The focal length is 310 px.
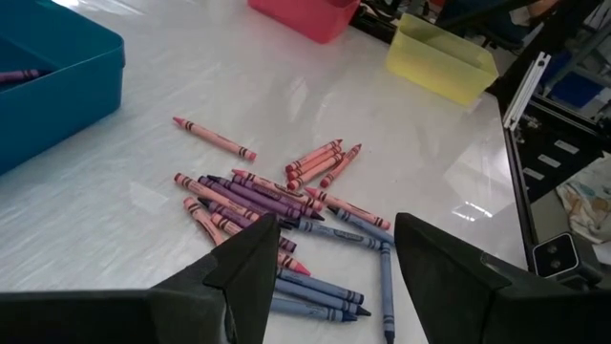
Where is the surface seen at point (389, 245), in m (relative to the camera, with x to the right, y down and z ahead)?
(0.076, 0.065, 0.291)

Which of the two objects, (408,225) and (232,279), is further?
(408,225)

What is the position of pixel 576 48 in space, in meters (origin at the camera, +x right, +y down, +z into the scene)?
(2.724, -1.295, 3.109)

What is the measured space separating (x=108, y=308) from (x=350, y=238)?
0.257 metres

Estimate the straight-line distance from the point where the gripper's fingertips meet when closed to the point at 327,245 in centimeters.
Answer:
17.3

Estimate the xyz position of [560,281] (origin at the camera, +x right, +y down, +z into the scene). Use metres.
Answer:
(0.243, 0.101, 0.294)

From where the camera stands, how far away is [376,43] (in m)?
0.661

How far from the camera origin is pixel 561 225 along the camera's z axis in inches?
74.34

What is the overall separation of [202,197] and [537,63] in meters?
0.638

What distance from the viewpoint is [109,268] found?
0.209 metres

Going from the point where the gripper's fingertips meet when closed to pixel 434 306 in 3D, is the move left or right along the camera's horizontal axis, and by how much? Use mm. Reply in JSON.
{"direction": "right", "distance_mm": 22}

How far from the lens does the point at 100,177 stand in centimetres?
25.0

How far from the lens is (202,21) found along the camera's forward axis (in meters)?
0.481

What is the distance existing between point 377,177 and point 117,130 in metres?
0.273

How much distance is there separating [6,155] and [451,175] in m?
0.447

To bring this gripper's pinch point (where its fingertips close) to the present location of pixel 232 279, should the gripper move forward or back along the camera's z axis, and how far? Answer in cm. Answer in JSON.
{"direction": "back", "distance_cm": 4.6}

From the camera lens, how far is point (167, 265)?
223 mm

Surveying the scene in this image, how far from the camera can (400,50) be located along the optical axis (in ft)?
1.766

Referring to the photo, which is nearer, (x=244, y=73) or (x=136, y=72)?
(x=136, y=72)

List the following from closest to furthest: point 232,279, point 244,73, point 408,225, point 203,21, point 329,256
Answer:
point 232,279
point 408,225
point 329,256
point 244,73
point 203,21

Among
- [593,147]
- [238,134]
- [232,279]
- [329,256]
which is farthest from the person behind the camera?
[593,147]

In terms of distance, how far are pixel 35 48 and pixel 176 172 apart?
0.203m

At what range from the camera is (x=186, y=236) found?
243mm

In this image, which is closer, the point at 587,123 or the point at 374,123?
the point at 374,123

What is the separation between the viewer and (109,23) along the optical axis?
1.283ft

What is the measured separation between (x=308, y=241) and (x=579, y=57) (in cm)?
406.8

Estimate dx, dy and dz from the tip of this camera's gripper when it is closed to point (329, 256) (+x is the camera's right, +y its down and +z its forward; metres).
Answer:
(0.009, 0.051, 0.160)
